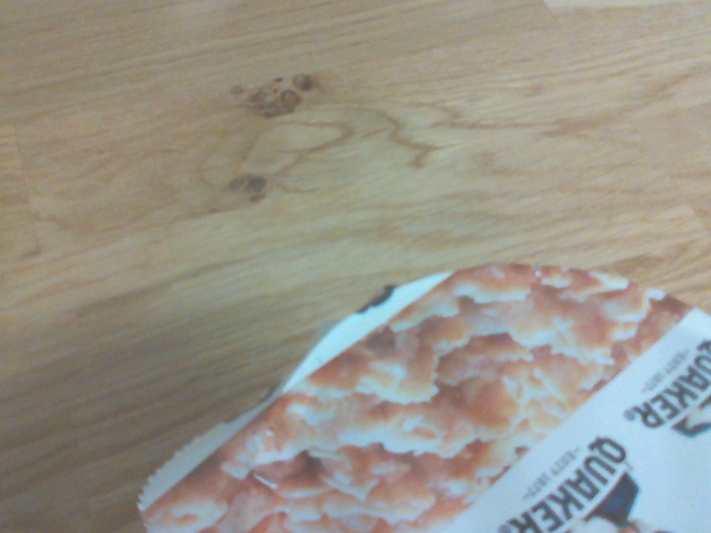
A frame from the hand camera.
Input: What distance separates point 253,160 from the camera? [inches] Tell me briefly.
Output: Approximately 10.3 in.
Input: What depth would a depth sensor at the camera report for point 1,259? [inches] Answer in a sentence.
Output: I'd estimate 9.1 in.
Input: Tell me: point 366,50 or point 337,195, which is nearer the camera? Tell me briefly.
Output: Should be point 337,195.
Input: What's the z-distance of point 202,211 from the camera? [inches] Tell me briefly.
Output: Close to 9.8 in.
